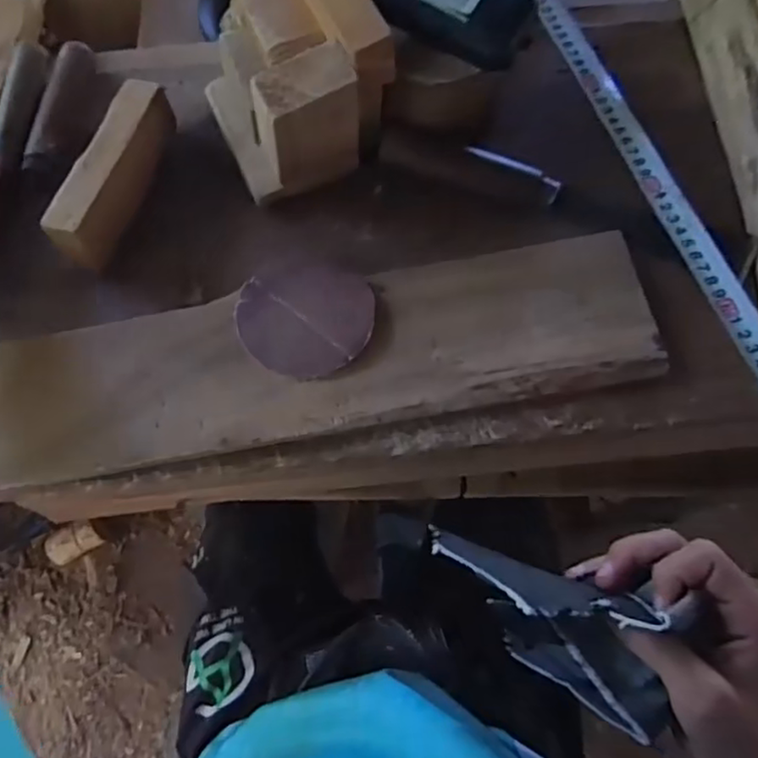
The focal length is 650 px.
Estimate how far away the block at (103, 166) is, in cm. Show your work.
Edges: (164, 89), (65, 257)
Physical span ≈ 14.0 cm
Apparent span = √((164 - 65)² + (257 - 89)²) = 195 px
Distance = focal length · physical span / apparent span = 650 · 14.0 / 195 = 46.7 cm
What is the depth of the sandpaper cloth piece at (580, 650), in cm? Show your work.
Edges: (430, 548), (700, 621)
Physical span ≈ 13.0 cm
Apparent span = √((700 - 430)² + (621 - 548)²) = 280 px
Distance = focal length · physical span / apparent span = 650 · 13.0 / 280 = 30.2 cm
